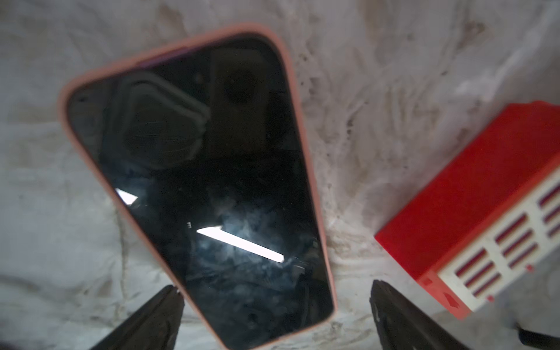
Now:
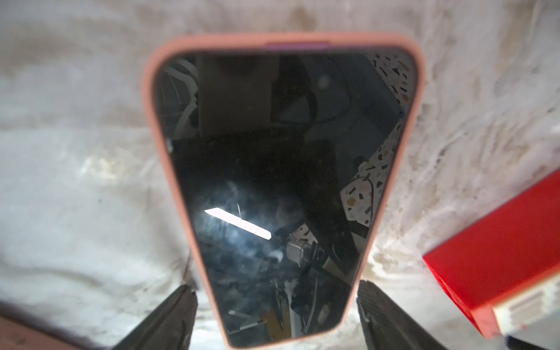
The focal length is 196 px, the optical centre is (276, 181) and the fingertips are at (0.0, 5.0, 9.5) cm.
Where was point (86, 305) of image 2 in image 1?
[28, 314]
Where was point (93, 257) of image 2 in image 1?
[26, 259]
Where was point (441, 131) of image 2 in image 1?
[340, 102]
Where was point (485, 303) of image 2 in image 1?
[428, 270]
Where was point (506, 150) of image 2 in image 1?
[417, 116]
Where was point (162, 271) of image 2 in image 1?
[98, 270]
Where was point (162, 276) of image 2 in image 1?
[99, 275]
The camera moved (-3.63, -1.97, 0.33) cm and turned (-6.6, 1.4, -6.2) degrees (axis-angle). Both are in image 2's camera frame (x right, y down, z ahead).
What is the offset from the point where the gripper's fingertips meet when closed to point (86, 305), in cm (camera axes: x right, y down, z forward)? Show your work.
Match in image 1: (28, 314)
Lens distortion: small
Corrected for the turn = (28, 314) rotated by (6.6, -1.4, 6.2) degrees = (20, 261)
Shift in x = 20 - 86 = -66 px
Pixels from centre = 20 - 276 = -256 px
Depth = (focal length * move right - pixels from centre * move ahead) / shift = (196 * (-3.63) - (-256) * 0.33) / (-66) = (-711.48 - (-84.48)) / (-66) = -627 / (-66) = 9.5 cm
Right of the camera ~ -9.2 cm
Down from the camera ~ 5.6 cm
Offset = (right, down, depth) - fingertips = (-9.2, 5.6, 9.5) - (0.0, 5.0, 9.5) = (-9.2, 0.6, 0.0) cm
If I closed now, would that point be between the fingertips? no
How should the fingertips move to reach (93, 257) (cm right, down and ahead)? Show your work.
Match in image 1: (26, 259)
Lens distortion: small
Corrected for the turn = (26, 259) rotated by (6.6, -1.4, 6.2) degrees = (15, 209)
Shift in x = 15 - 93 = -78 px
Pixels from centre = 15 - 276 = -261 px
Depth = (focal length * move right - pixels from centre * move ahead) / shift = (196 * (-3.63) - (-261) * 0.33) / (-78) = (-711.48 - (-86.13)) / (-78) = -625.35 / (-78) = 8.0 cm
Right of the camera ~ -7.5 cm
Down from the camera ~ 2.9 cm
Offset = (right, down, depth) - fingertips = (-7.5, 2.9, 8.0) - (0.0, 5.0, 9.5) = (-7.5, -2.1, -1.5) cm
If I closed now, would that point be between the fingertips? no
